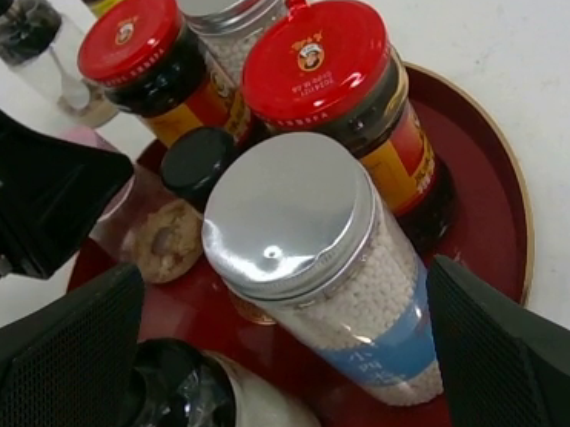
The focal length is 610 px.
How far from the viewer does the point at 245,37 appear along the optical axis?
0.280 meters

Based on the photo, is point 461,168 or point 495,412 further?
point 461,168

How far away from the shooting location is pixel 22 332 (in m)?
0.100

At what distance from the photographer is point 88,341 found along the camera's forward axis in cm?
11.1

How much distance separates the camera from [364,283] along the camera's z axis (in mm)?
198

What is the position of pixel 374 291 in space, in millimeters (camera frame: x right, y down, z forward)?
(30, 26, 204)

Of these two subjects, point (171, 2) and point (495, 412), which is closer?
point (495, 412)

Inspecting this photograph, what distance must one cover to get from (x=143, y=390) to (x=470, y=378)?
0.456ft

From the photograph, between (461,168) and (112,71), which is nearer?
(112,71)

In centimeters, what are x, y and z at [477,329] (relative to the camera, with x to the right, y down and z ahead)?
(3.4, 2.0, 10.6)

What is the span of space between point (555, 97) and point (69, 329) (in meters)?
0.323

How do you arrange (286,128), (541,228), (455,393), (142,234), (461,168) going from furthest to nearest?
(142,234) > (461,168) > (541,228) > (286,128) > (455,393)

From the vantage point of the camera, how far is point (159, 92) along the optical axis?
328 mm

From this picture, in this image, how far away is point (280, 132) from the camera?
0.820 feet

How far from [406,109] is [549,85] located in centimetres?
14.0

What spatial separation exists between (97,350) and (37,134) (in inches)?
7.20

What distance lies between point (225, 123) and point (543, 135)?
0.184 metres

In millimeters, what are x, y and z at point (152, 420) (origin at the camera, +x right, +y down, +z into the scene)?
(-46, 72, 213)

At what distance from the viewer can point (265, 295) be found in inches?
7.41

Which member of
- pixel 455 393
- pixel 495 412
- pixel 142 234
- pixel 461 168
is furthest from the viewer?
pixel 142 234

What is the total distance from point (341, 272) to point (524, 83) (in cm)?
23.7

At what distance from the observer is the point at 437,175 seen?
30.4 centimetres

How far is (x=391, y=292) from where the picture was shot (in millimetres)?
211
